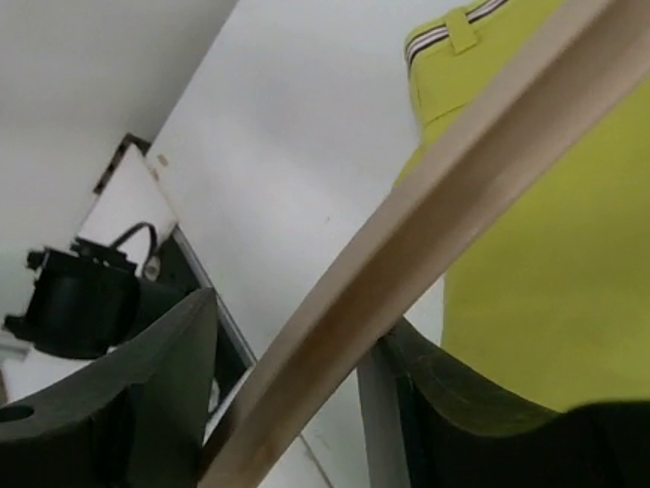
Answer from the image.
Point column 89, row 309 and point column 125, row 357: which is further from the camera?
point column 89, row 309
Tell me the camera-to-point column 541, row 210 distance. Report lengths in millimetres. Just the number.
298
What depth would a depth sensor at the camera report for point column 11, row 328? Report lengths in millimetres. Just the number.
401
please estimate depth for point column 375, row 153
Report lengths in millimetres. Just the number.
420
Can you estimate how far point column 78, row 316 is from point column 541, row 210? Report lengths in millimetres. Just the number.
311
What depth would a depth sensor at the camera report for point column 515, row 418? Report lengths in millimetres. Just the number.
70
